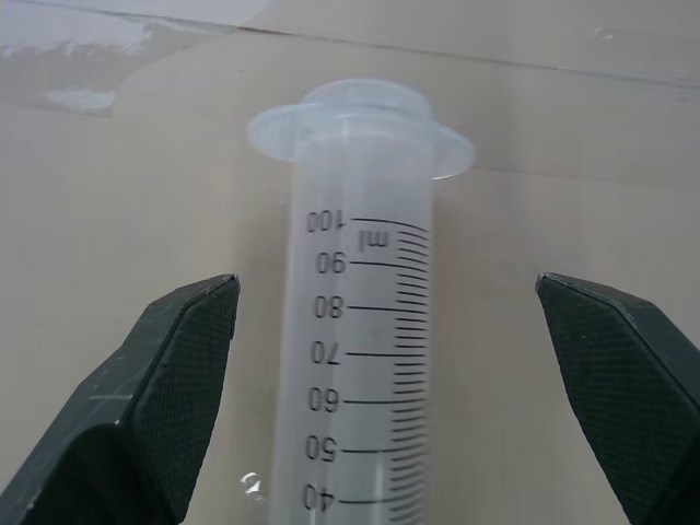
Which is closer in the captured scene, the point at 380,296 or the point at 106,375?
the point at 106,375

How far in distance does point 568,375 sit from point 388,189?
5.3 cm

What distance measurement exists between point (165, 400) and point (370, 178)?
0.199 feet

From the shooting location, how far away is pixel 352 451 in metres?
0.085

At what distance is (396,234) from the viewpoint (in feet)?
0.314

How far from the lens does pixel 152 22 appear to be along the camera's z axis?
136mm

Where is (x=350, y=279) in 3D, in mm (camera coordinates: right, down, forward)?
(0, 3, 92)

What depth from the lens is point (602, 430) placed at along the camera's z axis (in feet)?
0.241

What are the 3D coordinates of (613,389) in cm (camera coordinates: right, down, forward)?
(4.3, 2.1, 7.1)

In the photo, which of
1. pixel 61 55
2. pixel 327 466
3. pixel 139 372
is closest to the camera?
pixel 139 372

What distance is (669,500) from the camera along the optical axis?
0.192 ft

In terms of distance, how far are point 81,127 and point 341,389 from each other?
107 millimetres

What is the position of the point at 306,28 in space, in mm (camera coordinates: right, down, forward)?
(-14, -77, 141)

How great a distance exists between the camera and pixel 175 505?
64 mm

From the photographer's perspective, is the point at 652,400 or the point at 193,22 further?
the point at 193,22

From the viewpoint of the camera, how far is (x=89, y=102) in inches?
5.02

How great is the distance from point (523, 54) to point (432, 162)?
7.1 cm

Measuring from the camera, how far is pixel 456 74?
0.144 metres

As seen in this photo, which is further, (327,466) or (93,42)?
(93,42)

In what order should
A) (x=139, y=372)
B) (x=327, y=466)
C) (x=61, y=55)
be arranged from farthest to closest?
(x=61, y=55), (x=327, y=466), (x=139, y=372)

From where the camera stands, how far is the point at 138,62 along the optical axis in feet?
0.435
